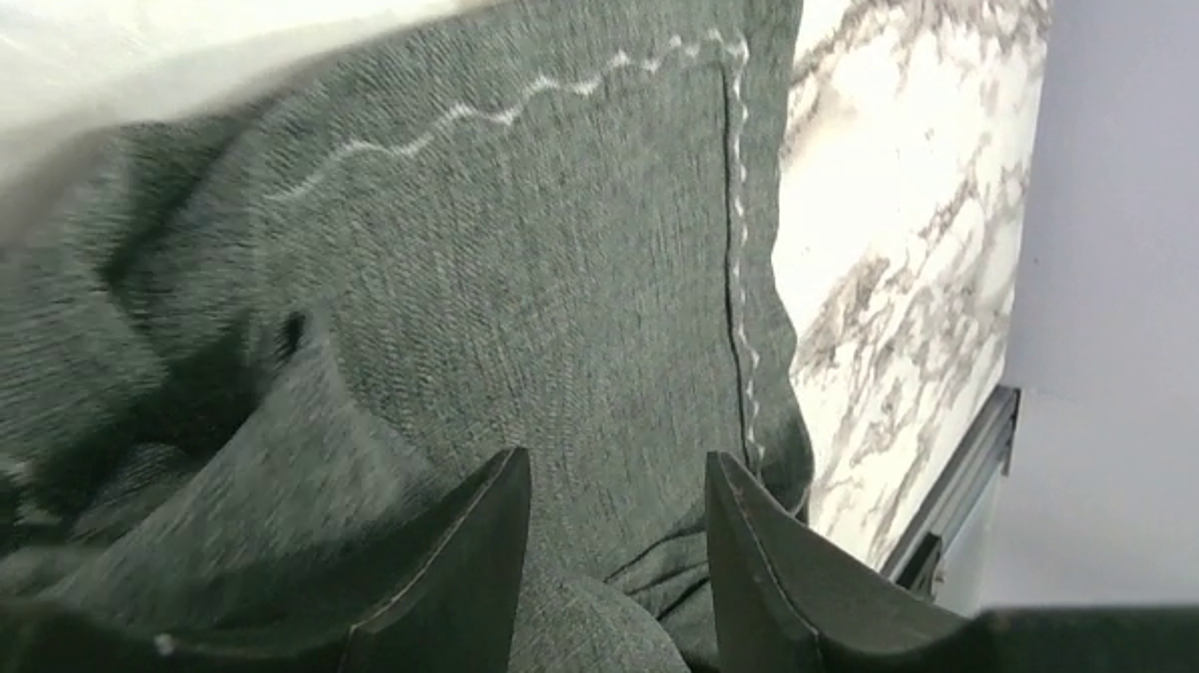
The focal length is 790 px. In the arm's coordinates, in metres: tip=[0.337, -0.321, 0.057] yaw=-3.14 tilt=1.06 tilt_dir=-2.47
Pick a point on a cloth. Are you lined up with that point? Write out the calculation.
Cloth: pixel (485, 240)
Going straight down, the gripper lands at: (481, 427)
Error right in the picture ≈ 0.003 m
Error up in the picture ≈ 0.040 m
Picture right, in the arm's axes = (cos(yaw), sin(yaw)) = (cos(-3.14), sin(-3.14)) = (-1.000, -0.002)
Picture up, in the arm's axes = (-sin(yaw), cos(yaw)) = (0.002, -1.000)
Move = error right * picture right + error up * picture up = 0.003 * (-1.000, -0.002) + 0.040 * (0.002, -1.000) = (-0.003, -0.040) m
New position = tip + move = (0.337, -0.321) + (-0.003, -0.040) = (0.334, -0.361) m
Length of the move = sqrt((-0.003)^2 + (-0.040)^2) = 0.040 m
Lined up (within 0.02 m)? 0.040 >= 0.02, so no
